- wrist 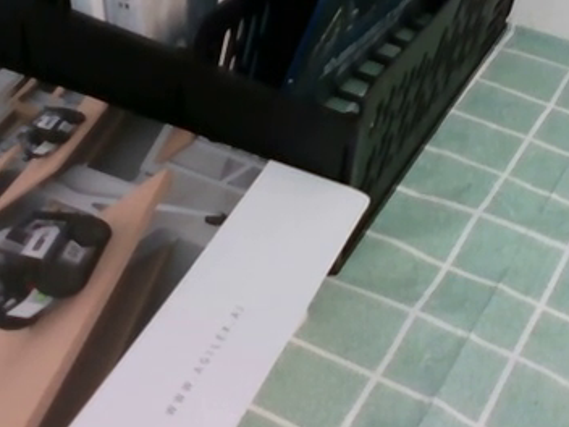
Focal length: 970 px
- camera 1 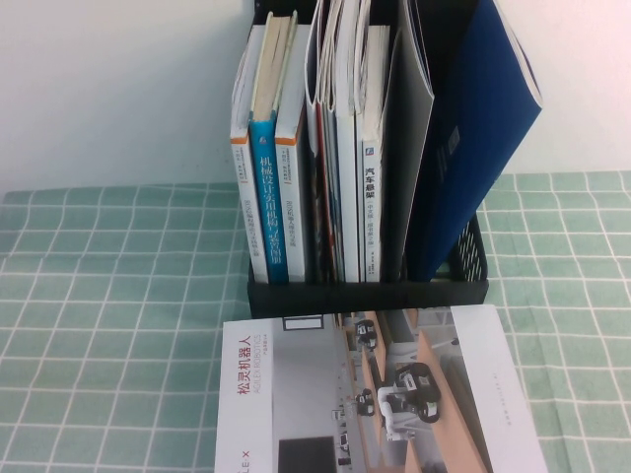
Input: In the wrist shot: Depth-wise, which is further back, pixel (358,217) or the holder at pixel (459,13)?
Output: The holder at pixel (459,13).
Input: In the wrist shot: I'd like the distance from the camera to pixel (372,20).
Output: 49.5 cm.
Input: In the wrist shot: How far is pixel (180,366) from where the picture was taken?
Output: 34.0 cm.
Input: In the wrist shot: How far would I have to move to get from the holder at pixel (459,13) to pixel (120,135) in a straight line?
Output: 17.2 cm.
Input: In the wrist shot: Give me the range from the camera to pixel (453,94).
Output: 53.6 cm.
